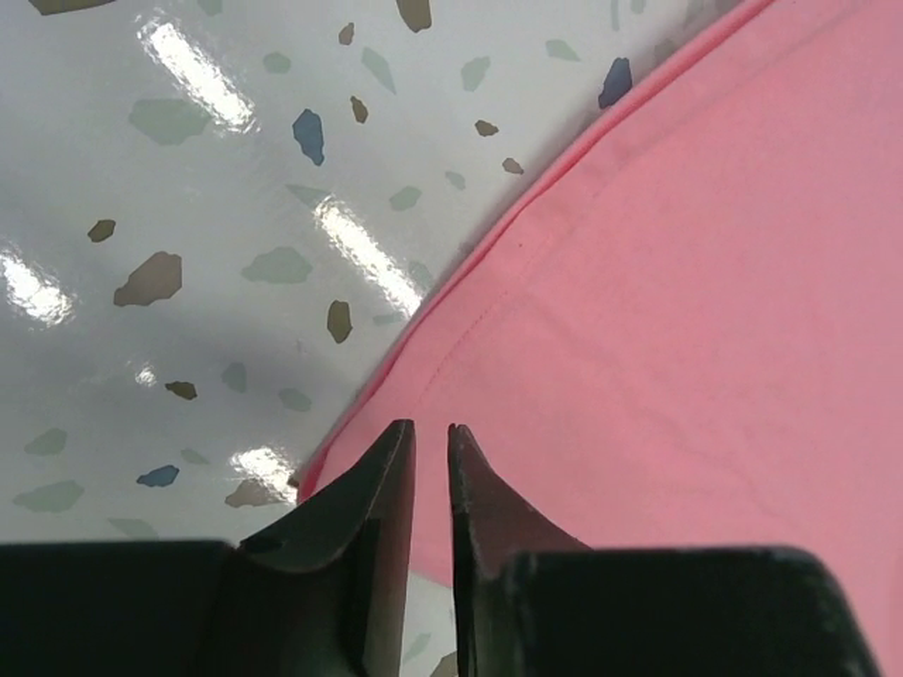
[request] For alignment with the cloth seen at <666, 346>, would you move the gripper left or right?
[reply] Right
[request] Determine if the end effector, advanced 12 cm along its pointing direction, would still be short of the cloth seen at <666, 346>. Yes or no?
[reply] No
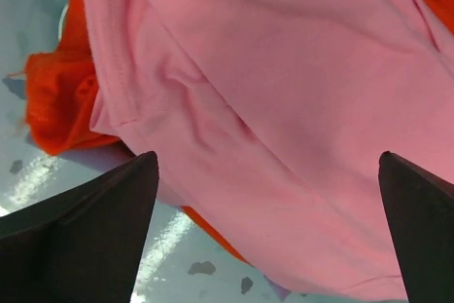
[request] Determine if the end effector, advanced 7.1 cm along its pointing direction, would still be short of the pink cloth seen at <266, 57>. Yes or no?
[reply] No
